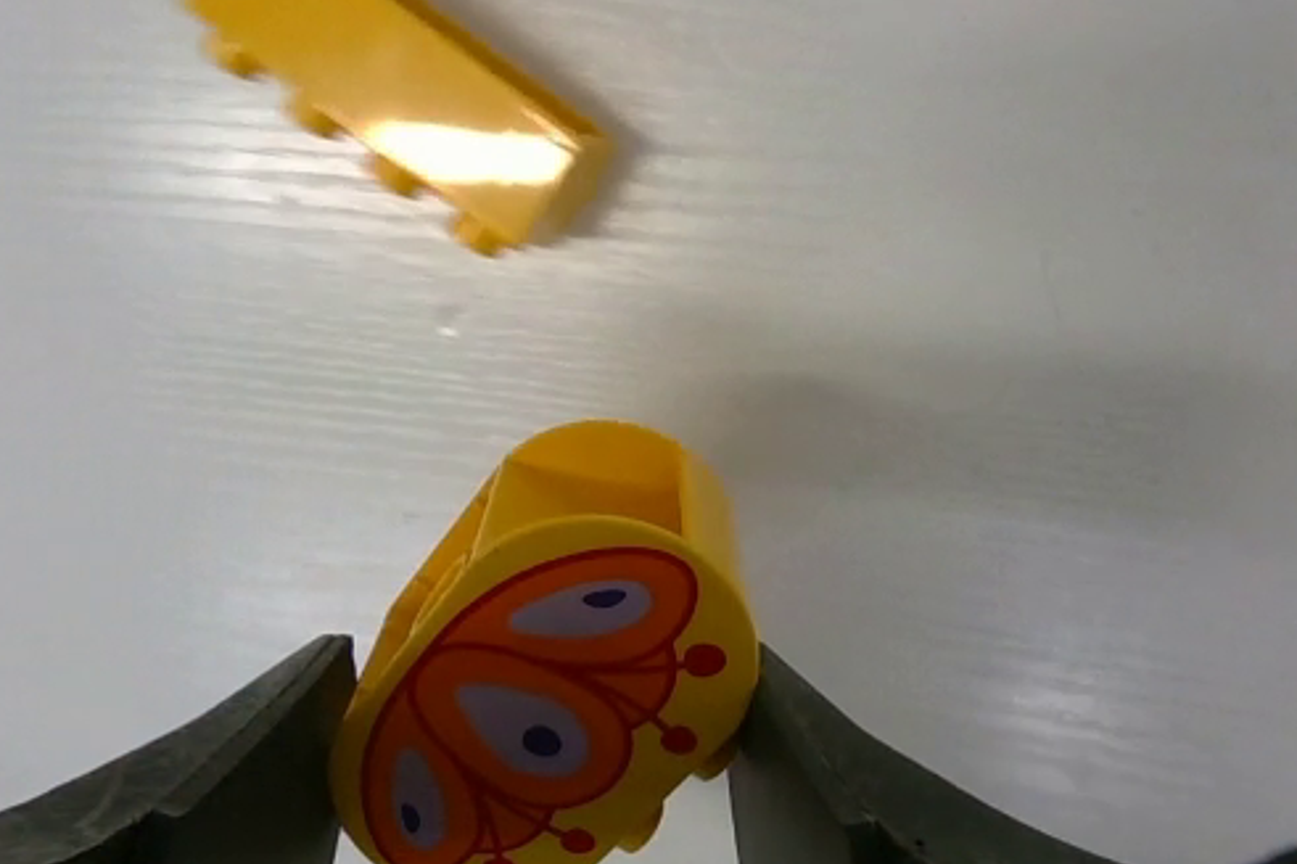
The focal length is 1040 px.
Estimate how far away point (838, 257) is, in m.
0.178
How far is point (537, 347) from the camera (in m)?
0.194
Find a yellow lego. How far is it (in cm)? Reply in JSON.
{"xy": [299, 9], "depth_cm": 15.4}
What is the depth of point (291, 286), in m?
0.200
